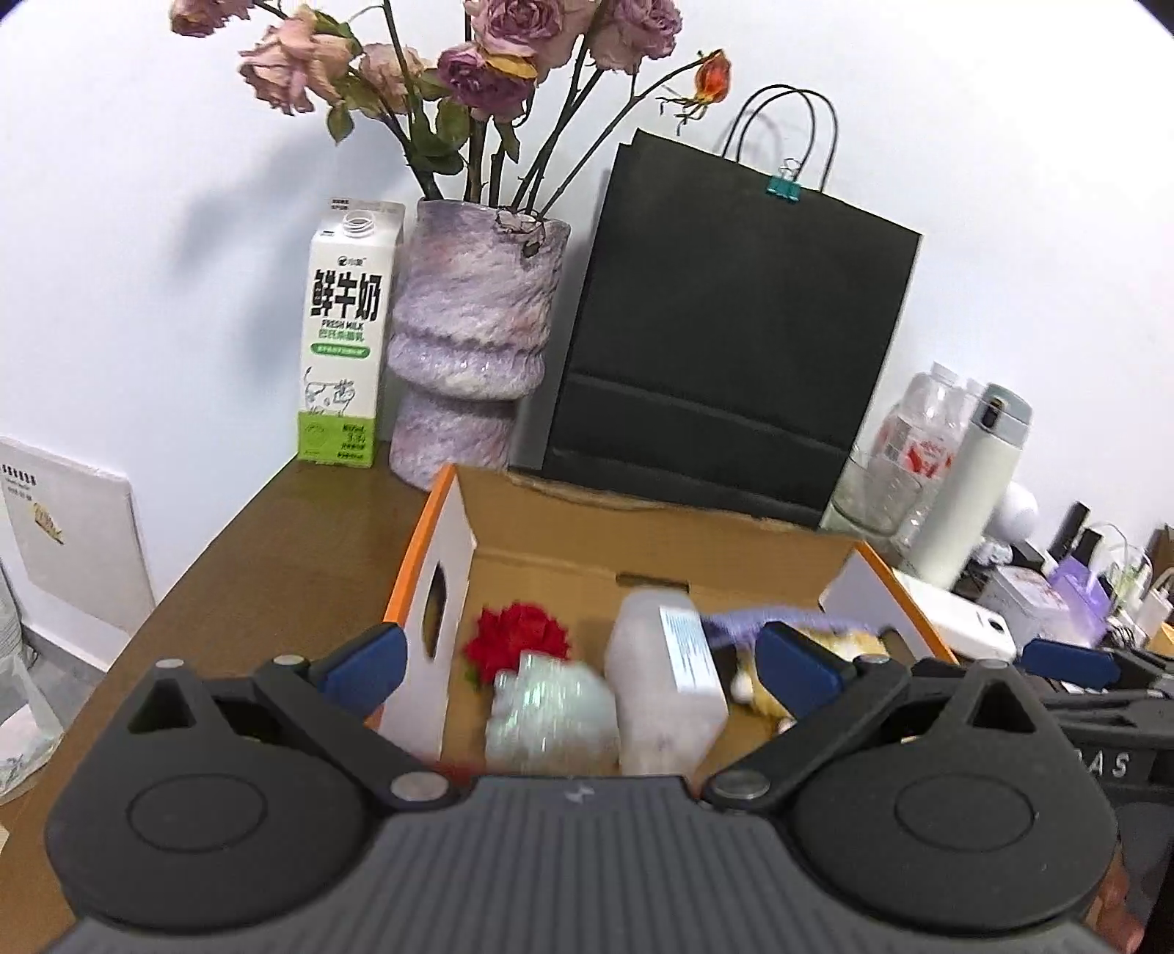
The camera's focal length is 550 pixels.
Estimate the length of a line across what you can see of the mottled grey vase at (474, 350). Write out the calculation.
Real size: about 12.4 cm
Edge pixels: (392, 335), (543, 363)
Size in pixels = sqrt((543 - 392)^2 + (363 - 335)^2) = 154 px
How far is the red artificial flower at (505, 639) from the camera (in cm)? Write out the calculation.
Real size: about 5.4 cm
Edge pixels: (464, 654), (557, 622)
Size in pixels = sqrt((557 - 464)^2 + (654 - 622)^2) = 98 px
Distance from the camera = focal length * real size / size in pixels = 550 * 5.4 / 98 = 30.3 cm
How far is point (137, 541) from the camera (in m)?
0.618
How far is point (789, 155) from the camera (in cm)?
42.5
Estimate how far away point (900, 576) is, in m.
0.459
